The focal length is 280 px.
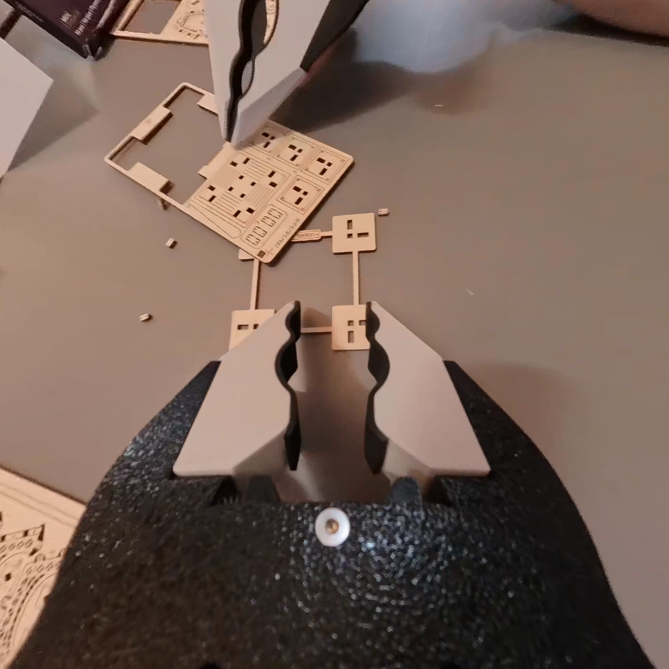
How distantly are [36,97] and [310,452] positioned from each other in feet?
1.052

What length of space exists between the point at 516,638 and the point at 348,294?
0.460 feet

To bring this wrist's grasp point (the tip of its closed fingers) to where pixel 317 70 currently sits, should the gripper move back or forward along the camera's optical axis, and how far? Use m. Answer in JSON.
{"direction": "forward", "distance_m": 0.057}

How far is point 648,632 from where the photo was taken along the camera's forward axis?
108 millimetres

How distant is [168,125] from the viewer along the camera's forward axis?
0.712 ft

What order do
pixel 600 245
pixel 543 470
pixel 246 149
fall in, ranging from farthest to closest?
pixel 246 149, pixel 600 245, pixel 543 470

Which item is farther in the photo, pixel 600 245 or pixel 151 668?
pixel 600 245

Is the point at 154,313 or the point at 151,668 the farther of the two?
the point at 154,313

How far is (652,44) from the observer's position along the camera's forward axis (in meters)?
0.175

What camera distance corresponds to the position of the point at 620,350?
135mm

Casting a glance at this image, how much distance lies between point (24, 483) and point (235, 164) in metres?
0.229

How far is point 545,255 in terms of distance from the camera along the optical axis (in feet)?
0.497

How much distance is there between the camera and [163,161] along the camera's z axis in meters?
0.208

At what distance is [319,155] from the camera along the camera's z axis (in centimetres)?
18.8

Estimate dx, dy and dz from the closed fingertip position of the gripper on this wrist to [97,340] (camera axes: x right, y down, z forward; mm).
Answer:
(-149, 18, 23)

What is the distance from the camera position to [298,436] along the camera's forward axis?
0.129 metres

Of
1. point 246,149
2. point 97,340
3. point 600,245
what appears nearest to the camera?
point 600,245

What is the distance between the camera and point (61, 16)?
22.9 cm

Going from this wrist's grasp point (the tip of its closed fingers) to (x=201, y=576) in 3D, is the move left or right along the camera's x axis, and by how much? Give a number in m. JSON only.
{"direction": "left", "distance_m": 0.021}

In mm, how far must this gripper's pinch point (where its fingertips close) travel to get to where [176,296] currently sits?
103

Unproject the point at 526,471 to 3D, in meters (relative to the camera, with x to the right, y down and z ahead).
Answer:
(0.043, 0.031, 0.063)

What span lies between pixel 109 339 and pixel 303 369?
0.126 m

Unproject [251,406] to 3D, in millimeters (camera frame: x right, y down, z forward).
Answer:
(-23, 20, 79)

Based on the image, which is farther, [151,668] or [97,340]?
[97,340]

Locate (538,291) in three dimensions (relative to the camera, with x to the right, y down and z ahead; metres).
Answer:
(0.107, -0.022, 0.147)

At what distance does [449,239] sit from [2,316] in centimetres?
29.7

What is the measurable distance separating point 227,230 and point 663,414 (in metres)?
0.247
